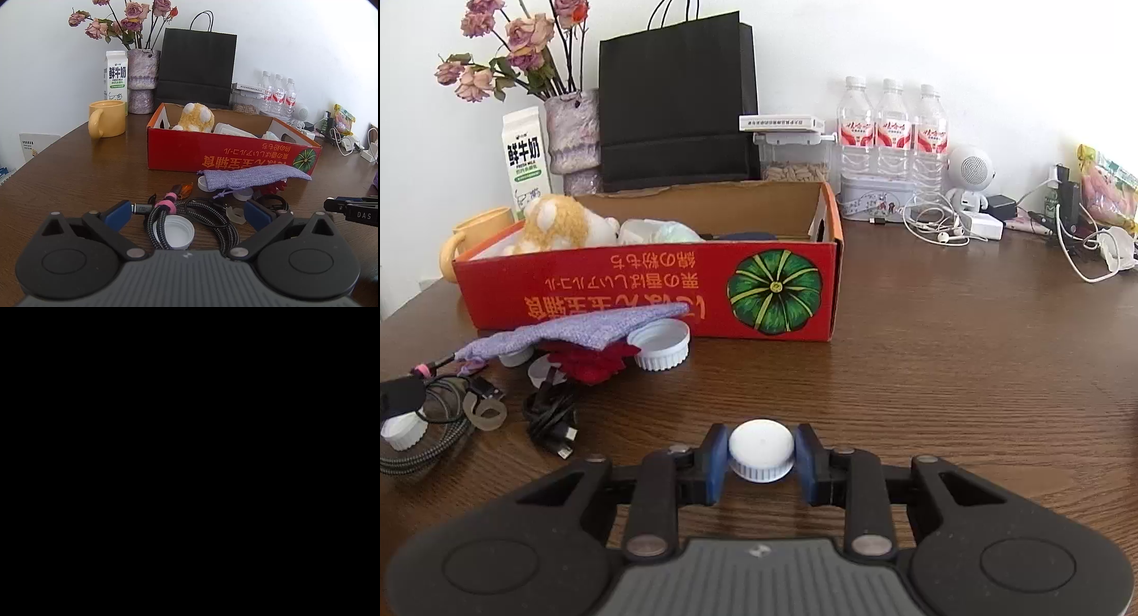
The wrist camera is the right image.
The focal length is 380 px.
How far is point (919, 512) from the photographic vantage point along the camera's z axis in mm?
74

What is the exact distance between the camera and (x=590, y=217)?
0.330 m

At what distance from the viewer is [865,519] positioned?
0.200 ft

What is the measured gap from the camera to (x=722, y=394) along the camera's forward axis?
0.216 m

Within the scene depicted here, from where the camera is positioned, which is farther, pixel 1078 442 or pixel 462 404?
pixel 462 404

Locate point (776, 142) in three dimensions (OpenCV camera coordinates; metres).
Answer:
(0.025, -0.238, 0.516)

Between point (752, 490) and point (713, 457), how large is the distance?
6.6 cm

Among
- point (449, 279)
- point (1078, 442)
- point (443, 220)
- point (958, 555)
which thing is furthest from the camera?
point (443, 220)

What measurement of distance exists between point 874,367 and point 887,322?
62 mm

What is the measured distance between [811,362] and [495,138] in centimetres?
93.5

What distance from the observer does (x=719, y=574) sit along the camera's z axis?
46 millimetres

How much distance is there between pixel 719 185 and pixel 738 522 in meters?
0.378

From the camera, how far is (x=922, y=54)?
0.512 metres

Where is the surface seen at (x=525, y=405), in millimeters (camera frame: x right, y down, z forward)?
(-138, 54, 190)

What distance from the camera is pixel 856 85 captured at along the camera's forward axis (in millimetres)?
539

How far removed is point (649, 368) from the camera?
0.768ft

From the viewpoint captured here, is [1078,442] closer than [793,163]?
Yes

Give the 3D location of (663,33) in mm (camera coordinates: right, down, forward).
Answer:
(-150, -442, 483)

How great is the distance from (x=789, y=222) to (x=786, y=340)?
0.738ft

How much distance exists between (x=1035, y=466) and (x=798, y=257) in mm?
183

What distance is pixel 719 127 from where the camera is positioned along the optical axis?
0.534 meters

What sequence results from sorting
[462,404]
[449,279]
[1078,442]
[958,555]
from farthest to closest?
[449,279]
[462,404]
[1078,442]
[958,555]

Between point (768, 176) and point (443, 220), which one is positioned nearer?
point (768, 176)
